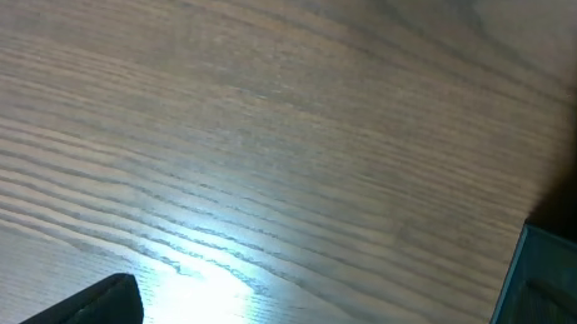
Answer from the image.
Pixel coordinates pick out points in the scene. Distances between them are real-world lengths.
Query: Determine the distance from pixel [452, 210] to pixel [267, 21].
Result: distance from pixel [452, 210] to pixel [267, 21] is roughly 196 millimeters
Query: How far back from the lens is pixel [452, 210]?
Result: The picture puts pixel [452, 210] at a depth of 299 millimeters.
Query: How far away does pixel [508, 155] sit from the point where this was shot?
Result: The camera is separated from pixel [508, 155] by 293 millimeters.
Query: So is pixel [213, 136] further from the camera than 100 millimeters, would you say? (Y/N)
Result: Y
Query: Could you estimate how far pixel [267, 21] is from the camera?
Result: Measured from the camera, pixel [267, 21] is 293 millimeters away.
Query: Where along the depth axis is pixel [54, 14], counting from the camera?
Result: Pixel [54, 14] lies at roughly 299 millimeters from the camera.
